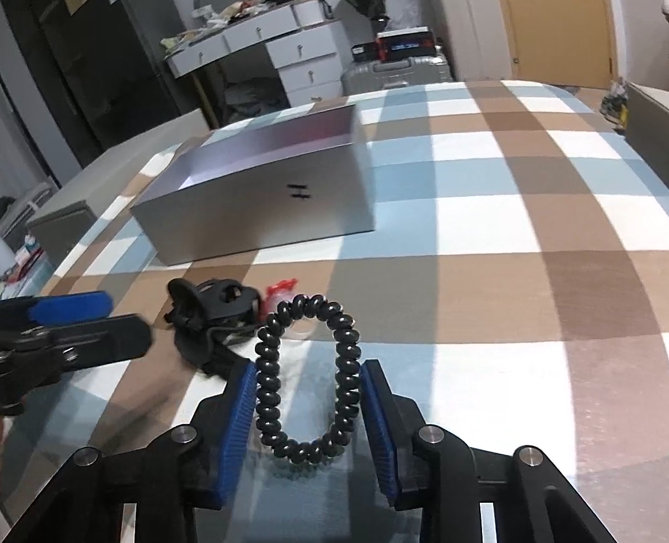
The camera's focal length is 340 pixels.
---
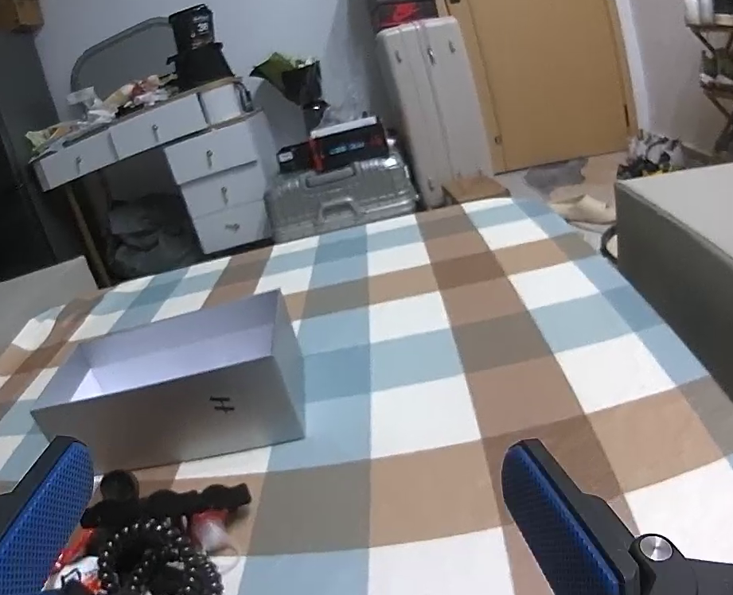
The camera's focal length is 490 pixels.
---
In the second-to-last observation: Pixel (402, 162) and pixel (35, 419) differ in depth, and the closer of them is pixel (35, 419).
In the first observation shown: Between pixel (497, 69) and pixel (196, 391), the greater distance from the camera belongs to pixel (497, 69).
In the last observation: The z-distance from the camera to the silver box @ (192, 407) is 11.1 inches.
